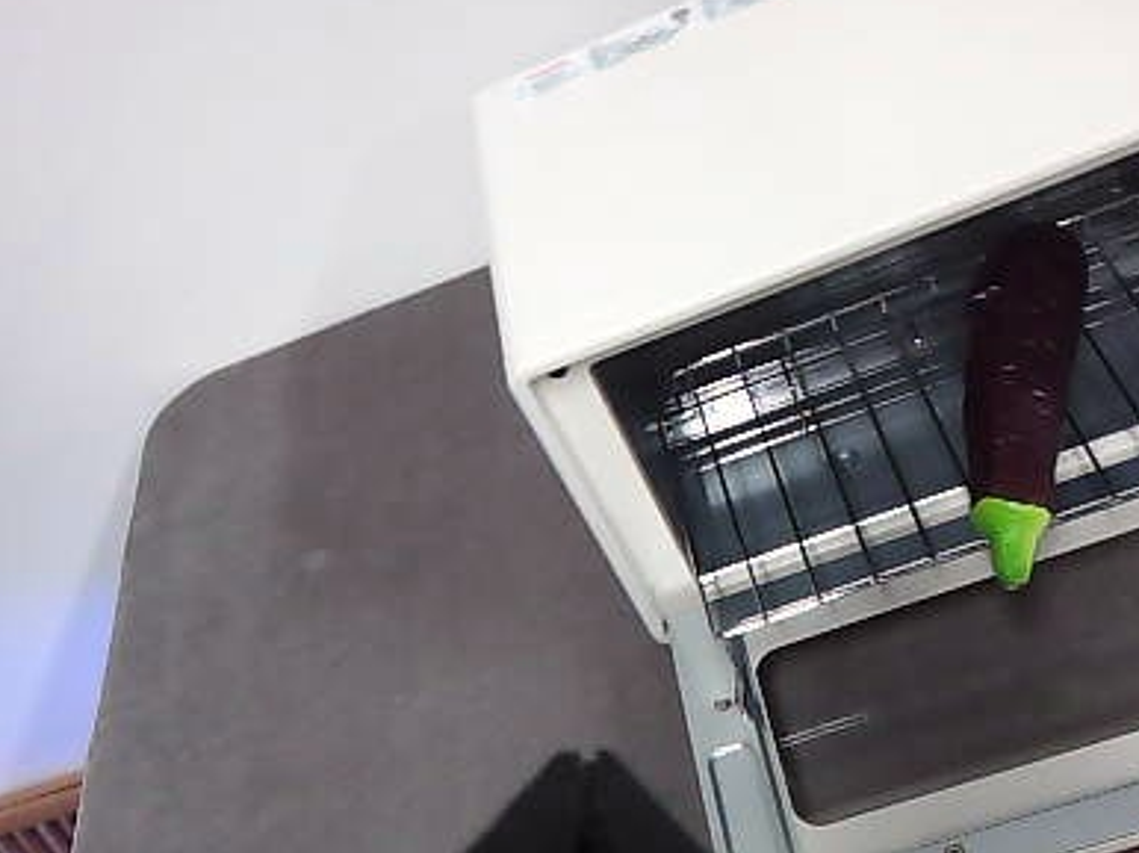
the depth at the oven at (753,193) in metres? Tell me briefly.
It's roughly 0.491 meters from the lens.
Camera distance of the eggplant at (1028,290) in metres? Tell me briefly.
It's roughly 0.527 meters from the lens.
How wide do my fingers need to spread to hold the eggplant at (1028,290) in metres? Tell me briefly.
Approximately 0.036 meters.
